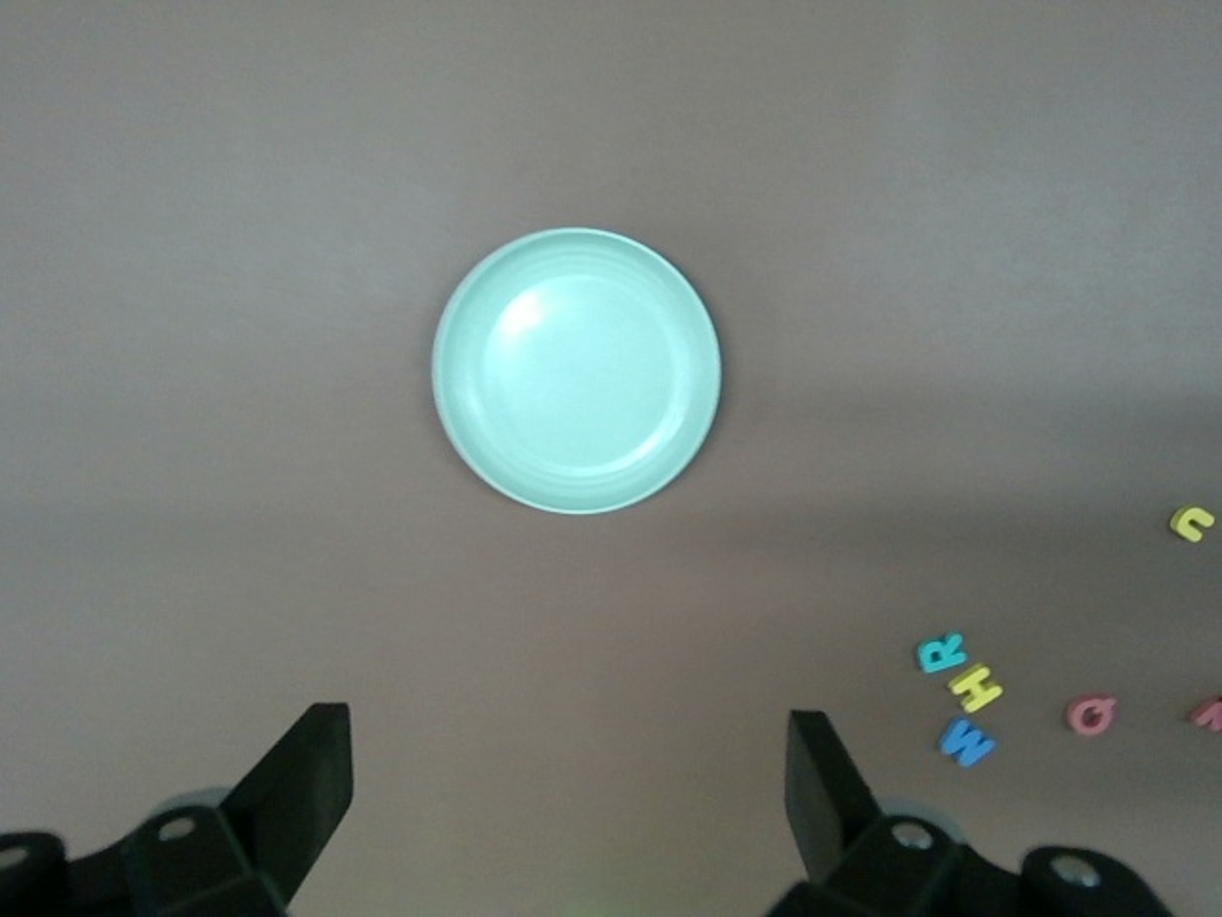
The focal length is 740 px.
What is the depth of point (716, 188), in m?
0.52
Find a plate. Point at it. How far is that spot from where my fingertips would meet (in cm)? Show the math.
Where the fingertips would meet: at (570, 746), depth ≈ 16.4 cm
Plate: at (575, 348), depth ≈ 53.4 cm
Ahead = object depth - fingertip depth = 53.4 - 16.4 = 37.0 cm
Right of the fingertips ≈ -1.9 cm
Down from the fingertips ≈ -14.7 cm
Distance = sqrt(ahead^2 + right^2 + down^2) = sqrt(37.0^2 + (-1.9)^2 + (-14.7)^2) = 39.9 cm
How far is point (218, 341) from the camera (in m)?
0.54
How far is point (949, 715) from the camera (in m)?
0.60
